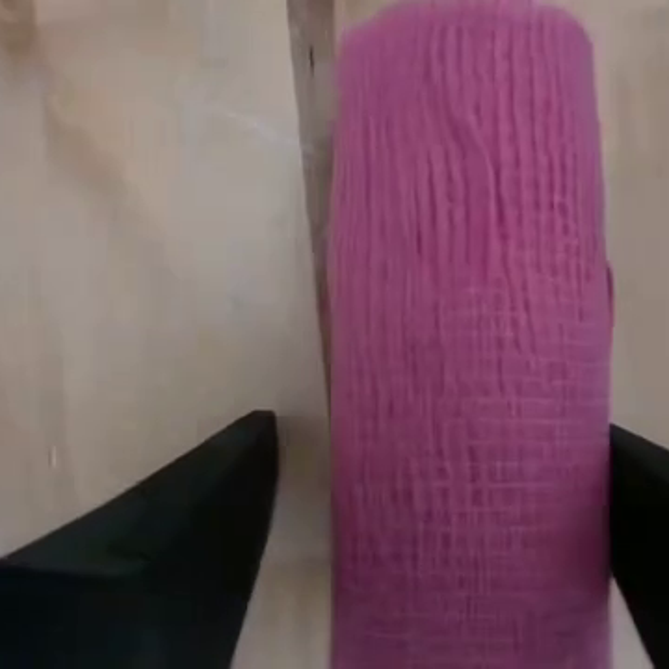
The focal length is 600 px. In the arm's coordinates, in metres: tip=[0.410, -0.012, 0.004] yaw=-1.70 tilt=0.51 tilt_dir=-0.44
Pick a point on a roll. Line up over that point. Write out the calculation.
Roll: pixel (467, 318)
Going straight down, the gripper lands at: (437, 439)
Offset right in the image ≈ -0.005 m, after correcting for the viewing angle (in raw pixels, the point is right of the landing spot)
Offset up in the image ≈ 0.016 m
Image right, in the arm's axes = (cos(yaw), sin(yaw)) = (cos(-1.70), sin(-1.70)) = (-0.129, -0.992)
Image up, in the arm's axes = (-sin(yaw), cos(yaw)) = (0.992, -0.129)
Move = offset right × image right + offset up × image up = -0.005 × (-0.129, -0.992) + 0.016 × (0.992, -0.129) = (0.017, 0.003) m
Goal = tip + move = (0.410, -0.012) + (0.017, 0.003) = (0.427, -0.009) m
Length of the move = √(0.017² + 0.003²) = 0.017 m
Lined up before the move (within 0.02 m)? 0.017 < 0.02, so yes
